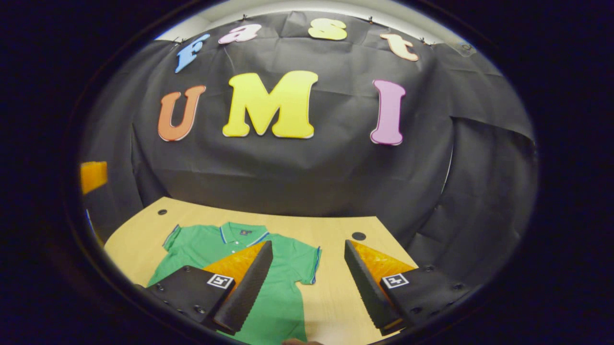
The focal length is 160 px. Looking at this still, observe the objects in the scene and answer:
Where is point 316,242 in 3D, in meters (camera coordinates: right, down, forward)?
(0.029, 0.248, 0.466)

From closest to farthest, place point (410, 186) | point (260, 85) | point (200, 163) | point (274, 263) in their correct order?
point (274, 263) < point (260, 85) < point (200, 163) < point (410, 186)

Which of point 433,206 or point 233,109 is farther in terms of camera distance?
point 433,206

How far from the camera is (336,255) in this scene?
40.6 cm

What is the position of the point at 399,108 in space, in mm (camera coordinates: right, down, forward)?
(381, -322, 492)

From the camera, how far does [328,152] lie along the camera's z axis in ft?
1.80

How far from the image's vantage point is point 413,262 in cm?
32.6

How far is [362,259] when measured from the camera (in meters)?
0.10

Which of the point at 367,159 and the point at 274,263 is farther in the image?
the point at 367,159

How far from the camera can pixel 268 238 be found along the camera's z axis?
46.5cm

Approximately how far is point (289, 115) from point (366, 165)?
362 mm

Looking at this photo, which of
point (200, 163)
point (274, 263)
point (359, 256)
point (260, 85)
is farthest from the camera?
point (200, 163)

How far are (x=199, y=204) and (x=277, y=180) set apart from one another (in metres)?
0.42

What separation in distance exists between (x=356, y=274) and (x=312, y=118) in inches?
20.99

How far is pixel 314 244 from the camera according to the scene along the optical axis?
1.497 ft

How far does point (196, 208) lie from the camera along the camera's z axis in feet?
1.83

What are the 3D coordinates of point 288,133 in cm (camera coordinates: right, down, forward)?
(-6.8, -17.2, 52.5)

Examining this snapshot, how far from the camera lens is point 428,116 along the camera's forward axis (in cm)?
50.2

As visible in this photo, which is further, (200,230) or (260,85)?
(260,85)

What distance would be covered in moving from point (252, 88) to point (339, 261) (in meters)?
0.74

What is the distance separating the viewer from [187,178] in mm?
536

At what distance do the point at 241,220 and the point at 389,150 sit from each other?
0.68 metres

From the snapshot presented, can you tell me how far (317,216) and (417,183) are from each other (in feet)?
1.65
